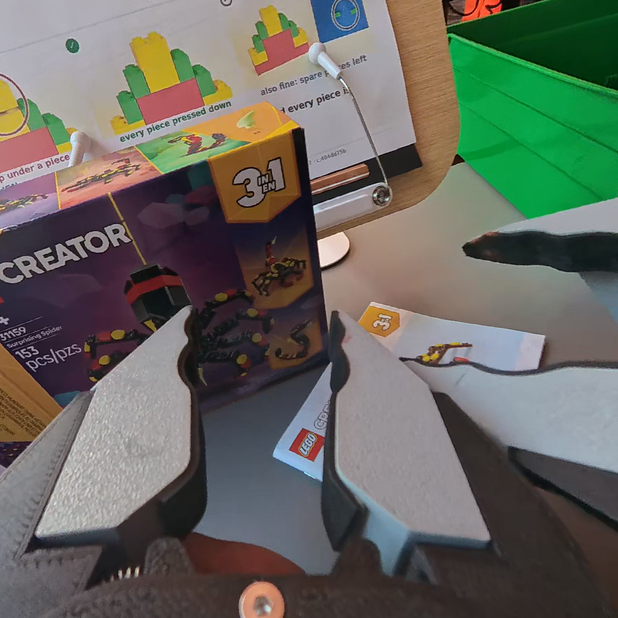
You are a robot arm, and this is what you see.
- How far would I have to move to get from the upright purple-and-yellow cardboard toy box at pixel (119,300) to pixel (560,412) in a straight line? In inches, please. Tell me briefly.
- Close to 6.1in.
- From this vantage point, how far off is pixel (116,144)? In inches, please. Tell me briefly.
- 8.4in.
- If you stretched a string from pixel (116,144) straight to pixel (291,18), how long would it be? In inches, please. Tell me briefly.
- Around 4.9in.
- What depth does the camera see the upright purple-and-yellow cardboard toy box at pixel (119,300) at? In inches, please. Tell me briefly.
- It's 6.0in away.
- What's the distance from my viewpoint to pixel (283,311)? In inches, please. Tell me briefly.
- It's roughly 7.8in from the lens.
